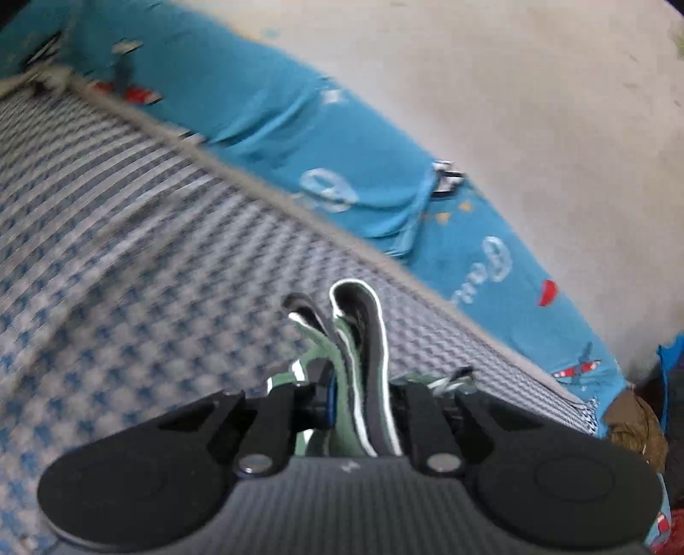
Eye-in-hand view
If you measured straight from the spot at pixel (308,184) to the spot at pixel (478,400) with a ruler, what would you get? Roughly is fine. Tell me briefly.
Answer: Roughly 40 cm in a straight line.
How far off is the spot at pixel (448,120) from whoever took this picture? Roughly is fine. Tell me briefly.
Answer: Roughly 47 cm.
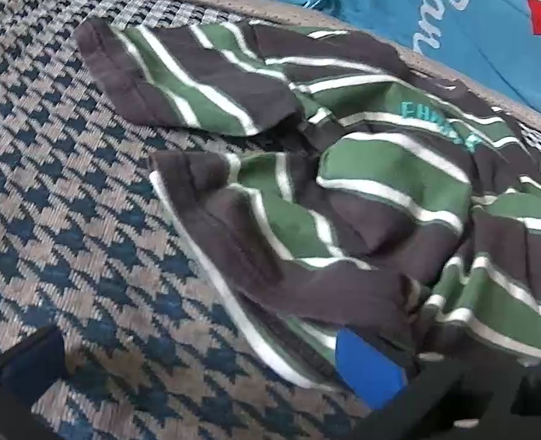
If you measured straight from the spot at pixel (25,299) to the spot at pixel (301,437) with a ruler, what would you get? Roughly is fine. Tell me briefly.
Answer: Roughly 12 cm in a straight line.
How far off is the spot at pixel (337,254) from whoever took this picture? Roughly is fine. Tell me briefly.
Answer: Roughly 22 cm.
